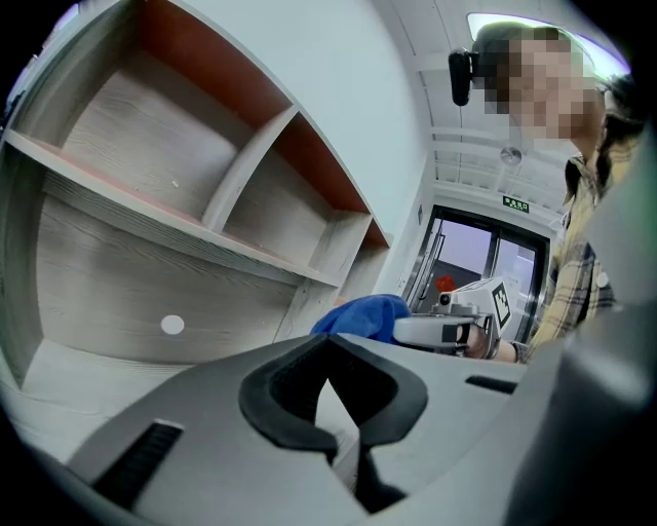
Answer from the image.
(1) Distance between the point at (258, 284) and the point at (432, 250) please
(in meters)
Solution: roughly 2.710 m
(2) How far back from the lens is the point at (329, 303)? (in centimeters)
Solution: roughly 39.4 cm
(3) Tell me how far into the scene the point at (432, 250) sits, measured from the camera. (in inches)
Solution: roughly 89.2 in
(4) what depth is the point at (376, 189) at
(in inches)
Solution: roughly 25.3 in
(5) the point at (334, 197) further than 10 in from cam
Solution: yes
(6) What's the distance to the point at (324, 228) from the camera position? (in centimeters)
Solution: roughly 47.7 cm
